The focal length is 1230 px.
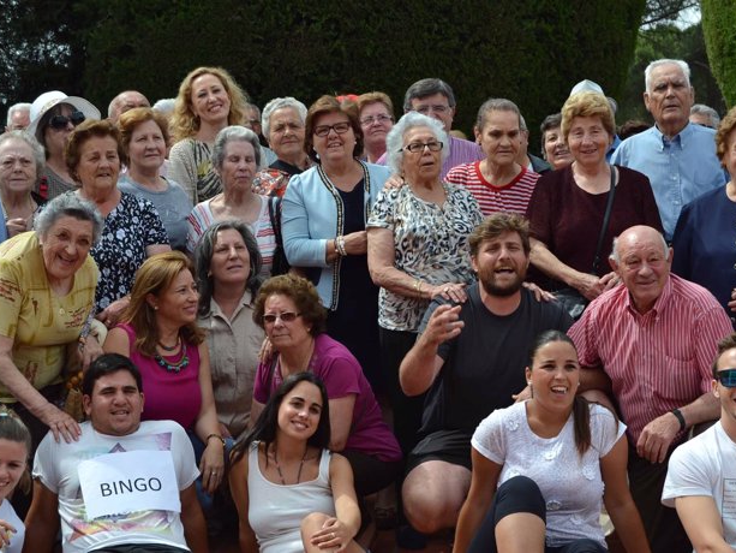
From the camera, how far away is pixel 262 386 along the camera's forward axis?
572cm

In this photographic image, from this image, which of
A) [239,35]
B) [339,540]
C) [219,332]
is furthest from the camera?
[239,35]

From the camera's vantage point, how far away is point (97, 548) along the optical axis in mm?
4903

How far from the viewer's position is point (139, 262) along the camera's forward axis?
6118mm

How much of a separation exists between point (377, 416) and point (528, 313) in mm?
853

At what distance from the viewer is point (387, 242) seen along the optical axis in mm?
5992

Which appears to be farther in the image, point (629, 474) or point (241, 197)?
point (241, 197)

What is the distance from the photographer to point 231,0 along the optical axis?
9.70m

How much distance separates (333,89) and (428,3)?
1.02m

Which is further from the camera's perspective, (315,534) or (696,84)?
(696,84)

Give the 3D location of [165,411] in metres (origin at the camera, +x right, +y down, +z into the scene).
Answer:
(-0.93, 0.62, 5.62)

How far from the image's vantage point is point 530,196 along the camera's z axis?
6.44 metres

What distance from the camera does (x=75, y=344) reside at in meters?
5.62

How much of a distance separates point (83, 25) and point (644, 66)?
16.0 metres

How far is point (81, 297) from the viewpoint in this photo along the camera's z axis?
5537mm

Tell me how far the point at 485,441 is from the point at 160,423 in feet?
4.73

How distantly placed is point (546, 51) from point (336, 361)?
17.6 feet

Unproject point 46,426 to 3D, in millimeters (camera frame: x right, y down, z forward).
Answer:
(-1435, 666, 5499)

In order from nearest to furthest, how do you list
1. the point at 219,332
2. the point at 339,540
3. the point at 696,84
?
1. the point at 339,540
2. the point at 219,332
3. the point at 696,84

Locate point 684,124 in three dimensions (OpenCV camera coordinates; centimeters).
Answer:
(177, -85, 685)

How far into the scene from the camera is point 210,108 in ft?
23.4

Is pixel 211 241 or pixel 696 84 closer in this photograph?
pixel 211 241

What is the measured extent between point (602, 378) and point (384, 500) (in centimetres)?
124
